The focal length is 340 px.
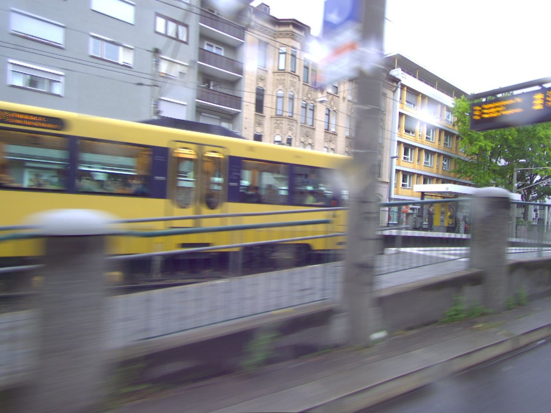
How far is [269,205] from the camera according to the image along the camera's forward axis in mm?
9735

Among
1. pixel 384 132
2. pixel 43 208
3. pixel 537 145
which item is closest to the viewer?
pixel 384 132

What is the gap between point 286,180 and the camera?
10010mm

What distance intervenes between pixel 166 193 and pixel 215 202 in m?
2.83

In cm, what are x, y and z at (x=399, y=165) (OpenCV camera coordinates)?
(1527, -481, 4136)

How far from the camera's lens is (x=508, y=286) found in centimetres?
492

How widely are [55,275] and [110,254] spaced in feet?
21.8

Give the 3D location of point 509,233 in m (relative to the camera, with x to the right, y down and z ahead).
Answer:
(3.51, 0.39, 5.03)

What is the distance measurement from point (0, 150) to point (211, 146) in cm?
534

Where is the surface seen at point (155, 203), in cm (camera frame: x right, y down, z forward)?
(-289, -7, 820)

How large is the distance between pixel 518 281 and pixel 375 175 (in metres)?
3.46

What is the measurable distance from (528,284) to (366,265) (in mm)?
3652

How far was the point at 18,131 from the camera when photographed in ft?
22.6

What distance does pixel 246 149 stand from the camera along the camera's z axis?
9.37m

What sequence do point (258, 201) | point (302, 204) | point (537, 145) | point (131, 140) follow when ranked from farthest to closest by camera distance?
point (537, 145)
point (302, 204)
point (258, 201)
point (131, 140)

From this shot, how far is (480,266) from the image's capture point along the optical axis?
15.1 ft

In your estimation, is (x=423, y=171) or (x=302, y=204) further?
(x=423, y=171)

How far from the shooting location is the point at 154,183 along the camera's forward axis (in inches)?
328

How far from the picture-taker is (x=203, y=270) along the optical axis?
9.26 meters

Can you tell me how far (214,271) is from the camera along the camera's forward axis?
9213 millimetres

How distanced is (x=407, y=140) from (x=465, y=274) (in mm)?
41234

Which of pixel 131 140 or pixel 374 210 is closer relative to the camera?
pixel 374 210
